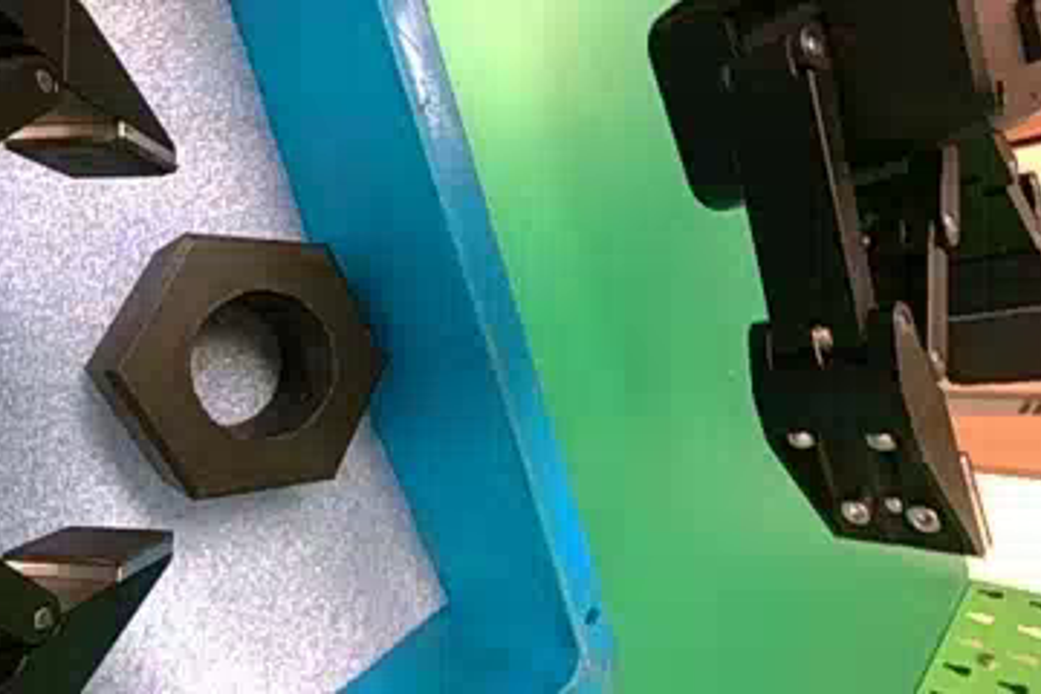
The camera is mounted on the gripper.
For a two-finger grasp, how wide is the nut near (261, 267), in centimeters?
Best guess: 9.4 cm.

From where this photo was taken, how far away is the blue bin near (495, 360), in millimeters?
The blue bin near (495, 360) sits about 217 mm away.

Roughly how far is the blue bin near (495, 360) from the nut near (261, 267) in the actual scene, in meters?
About 0.091 m.

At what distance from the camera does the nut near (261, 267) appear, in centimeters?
Estimated at 22.7 cm.

